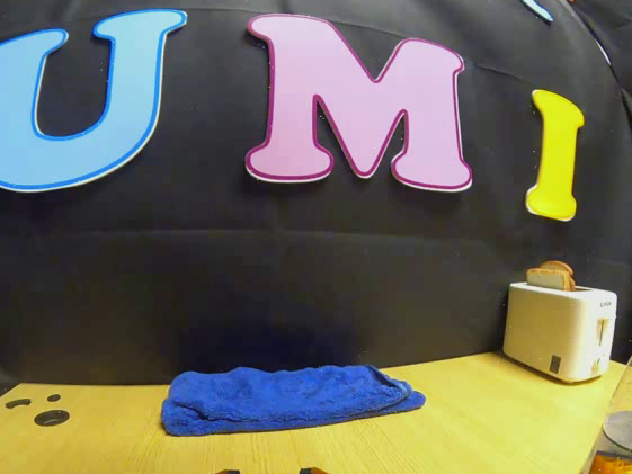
Which one is more distant from the lens: pixel (x=524, y=472) or pixel (x=270, y=121)? Answer: pixel (x=270, y=121)
Pixel (x=145, y=434) and pixel (x=202, y=89): distance in m? Answer: 0.507 m
Judging by depth only, is pixel (x=454, y=355) nearer to the viewer than pixel (x=198, y=386)? Answer yes or no. Answer: no
Say which is nearer to the lens: pixel (x=145, y=434) or pixel (x=202, y=89). Answer: pixel (x=145, y=434)
